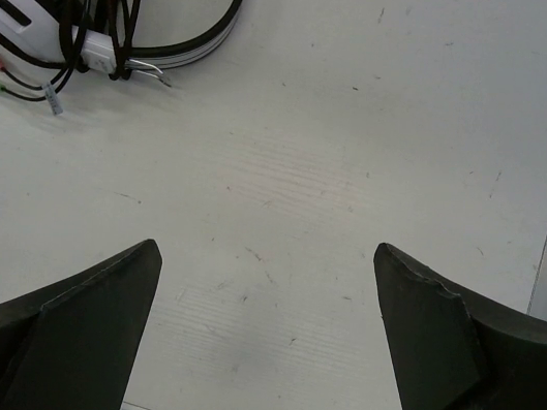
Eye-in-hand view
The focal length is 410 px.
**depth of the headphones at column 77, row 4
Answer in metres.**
Maybe 0.270 m.

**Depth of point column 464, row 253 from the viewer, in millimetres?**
Depth: 331 mm.

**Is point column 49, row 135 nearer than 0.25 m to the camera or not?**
No.

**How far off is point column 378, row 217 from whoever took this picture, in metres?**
Somewhere near 0.332 m.

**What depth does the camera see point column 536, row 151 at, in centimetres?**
Roughly 33.7 cm from the viewpoint.

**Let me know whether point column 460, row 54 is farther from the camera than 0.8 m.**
No.

